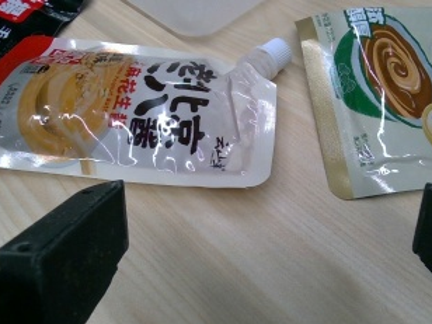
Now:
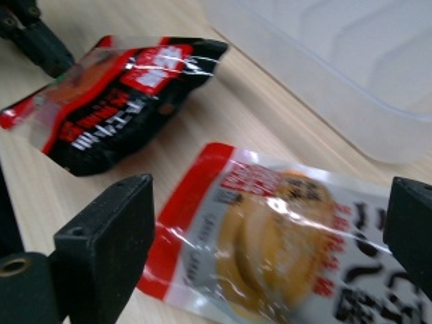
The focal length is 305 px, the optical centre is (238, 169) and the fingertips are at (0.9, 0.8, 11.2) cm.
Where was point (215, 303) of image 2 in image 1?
[20, 155]
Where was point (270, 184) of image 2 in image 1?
[79, 56]
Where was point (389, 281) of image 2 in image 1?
[170, 105]
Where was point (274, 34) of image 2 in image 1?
out of view
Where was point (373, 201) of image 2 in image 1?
[172, 60]
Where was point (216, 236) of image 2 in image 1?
[19, 98]
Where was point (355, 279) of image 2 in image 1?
[146, 111]
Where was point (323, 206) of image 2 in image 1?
[122, 63]
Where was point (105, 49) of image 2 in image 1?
out of view
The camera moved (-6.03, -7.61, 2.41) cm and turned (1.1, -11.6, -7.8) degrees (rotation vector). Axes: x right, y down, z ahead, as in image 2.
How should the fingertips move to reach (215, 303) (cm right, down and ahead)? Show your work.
Match in image 1: (20, 155)
Lens distortion: small
With the camera's turn undone = (20, 155) rotated by (-1.1, 11.6, 7.8) degrees = (106, 140)
Disparity in y = 140 − 303 = -163 px
Pixels from centre = 140 − 169 = -29 px
Depth = (focal length × move down − pixels from centre × move ahead) ÷ disparity = (305 × (-7.61) − (-29) × 2.41) ÷ (-163) = (-2321.05 − (-69.89)) ÷ (-163) = -2251.16 ÷ (-163) = 13.8 cm
Right of the camera = (x − centre x) × depth ÷ focal length = (215 − 238) × 13.8 ÷ 305 = -1.0 cm
Down from the camera = (y − centre y) × depth ÷ focal length = (303 − 169) × 13.8 ÷ 305 = 6.1 cm
From the fingertips = (right, down, depth) − fingertips = (-1.0, 6.1, 13.8) − (0.9, 0.8, 11.2) = (-1.9, 5.3, 2.6) cm
Between the fingers? no
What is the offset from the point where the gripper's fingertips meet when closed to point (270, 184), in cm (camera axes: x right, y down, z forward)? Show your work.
Match in image 1: (79, 56)
Lens distortion: small
With the camera's turn undone = (79, 56) rotated by (-1.1, 11.6, 7.8) degrees = (166, 56)
Disparity in y = 56 − 184 = -128 px
Pixels from centre = 56 − 169 = -113 px
Depth = (focal length × move down − pixels from centre × move ahead) ÷ disparity = (305 × (-7.61) − (-113) × 2.41) ÷ (-128) = (-2321.05 − (-272.33)) ÷ (-128) = -2048.72 ÷ (-128) = 16.0 cm
Right of the camera = (x − centre x) × depth ÷ focal length = (270 − 238) × 16.0 ÷ 305 = 1.7 cm
Down from the camera = (y − centre y) × depth ÷ focal length = (184 − 169) × 16.0 ÷ 305 = 0.8 cm
From the fingertips = (right, down, depth) − fingertips = (1.7, 0.8, 16.0) − (0.9, 0.8, 11.2) = (0.8, 0.0, 4.8) cm
Between the fingers? no
